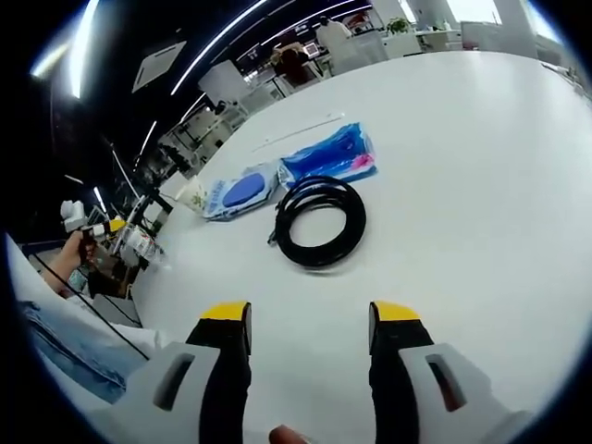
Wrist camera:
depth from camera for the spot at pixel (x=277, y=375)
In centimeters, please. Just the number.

12.7

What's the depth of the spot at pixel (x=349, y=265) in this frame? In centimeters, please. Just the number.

16.6

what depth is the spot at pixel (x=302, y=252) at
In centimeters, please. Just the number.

18.6

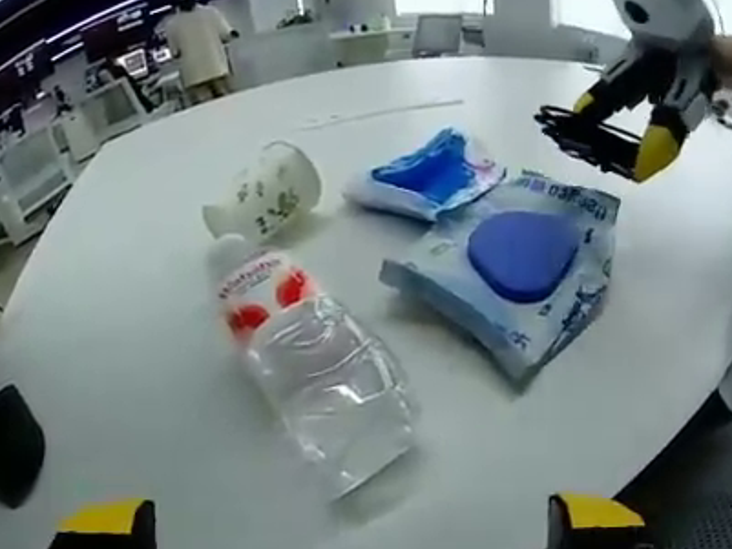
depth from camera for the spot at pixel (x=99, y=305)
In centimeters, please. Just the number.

28.0

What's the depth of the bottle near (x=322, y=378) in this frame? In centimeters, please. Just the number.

15.4

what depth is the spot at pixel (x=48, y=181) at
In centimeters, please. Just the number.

182.0

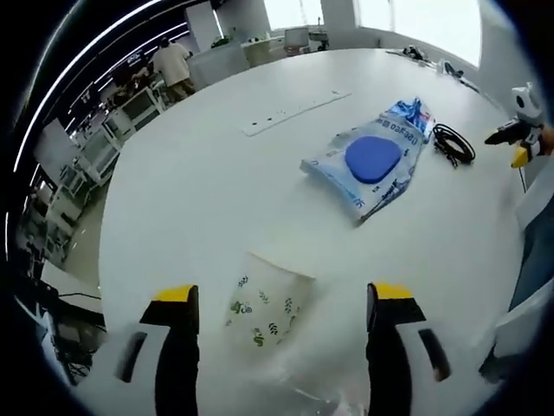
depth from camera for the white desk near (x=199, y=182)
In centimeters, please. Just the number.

28.7

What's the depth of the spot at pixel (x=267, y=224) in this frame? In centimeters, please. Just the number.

22.2

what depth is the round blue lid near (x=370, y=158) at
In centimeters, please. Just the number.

23.6

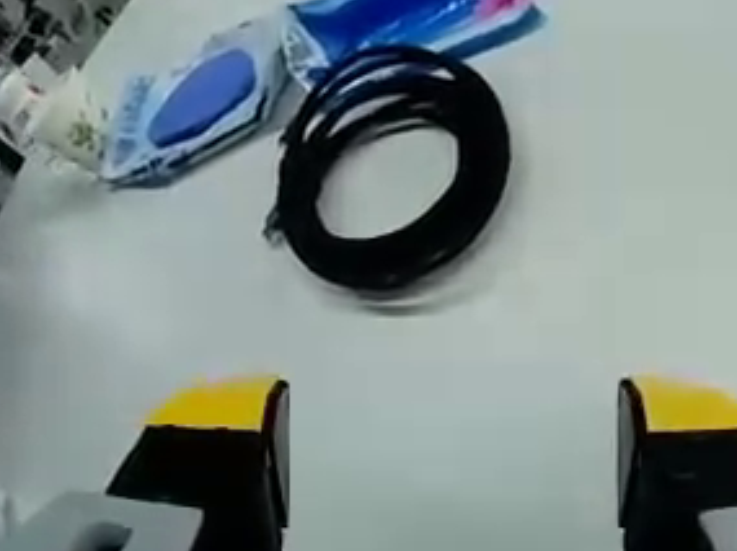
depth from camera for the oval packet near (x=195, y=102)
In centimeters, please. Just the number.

35.8

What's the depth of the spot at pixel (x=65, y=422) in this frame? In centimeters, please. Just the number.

30.1

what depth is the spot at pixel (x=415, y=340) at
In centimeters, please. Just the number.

18.2

